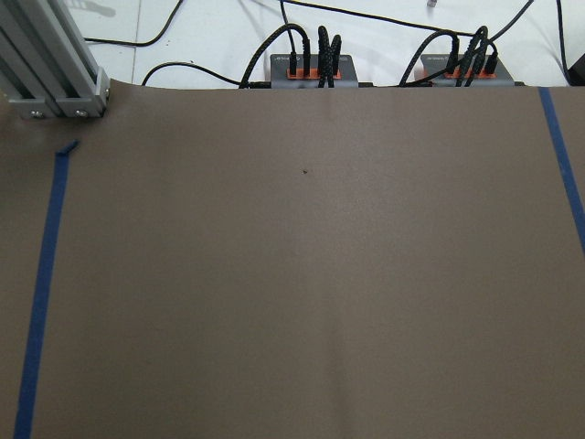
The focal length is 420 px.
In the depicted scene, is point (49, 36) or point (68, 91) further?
point (68, 91)

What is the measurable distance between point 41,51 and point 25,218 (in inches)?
4.63

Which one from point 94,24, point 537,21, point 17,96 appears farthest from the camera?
point 537,21

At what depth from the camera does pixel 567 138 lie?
14.26 inches

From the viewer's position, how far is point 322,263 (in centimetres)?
31.0

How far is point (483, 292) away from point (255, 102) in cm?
23.3

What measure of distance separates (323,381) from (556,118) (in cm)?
30.1

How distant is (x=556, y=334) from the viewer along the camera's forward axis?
0.302m

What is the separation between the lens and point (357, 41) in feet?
1.693

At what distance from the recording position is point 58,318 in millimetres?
284

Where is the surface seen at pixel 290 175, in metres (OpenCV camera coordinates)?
(-0.003, -0.034, 0.334)

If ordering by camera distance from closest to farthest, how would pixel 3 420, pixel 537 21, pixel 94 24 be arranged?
1. pixel 3 420
2. pixel 94 24
3. pixel 537 21

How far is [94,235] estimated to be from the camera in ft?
1.006

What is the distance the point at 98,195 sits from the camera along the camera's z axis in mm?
318

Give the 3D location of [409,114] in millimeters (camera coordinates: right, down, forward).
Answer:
(98, -88, 361)

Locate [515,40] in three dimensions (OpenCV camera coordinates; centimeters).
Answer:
(27.9, -22.4, 53.1)

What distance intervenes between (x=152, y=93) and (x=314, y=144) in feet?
0.467

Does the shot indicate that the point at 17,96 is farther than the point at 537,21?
No

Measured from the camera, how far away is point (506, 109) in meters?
0.369

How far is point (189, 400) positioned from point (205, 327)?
0.046 metres

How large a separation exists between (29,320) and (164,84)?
292 mm

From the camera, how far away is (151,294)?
29.4 centimetres
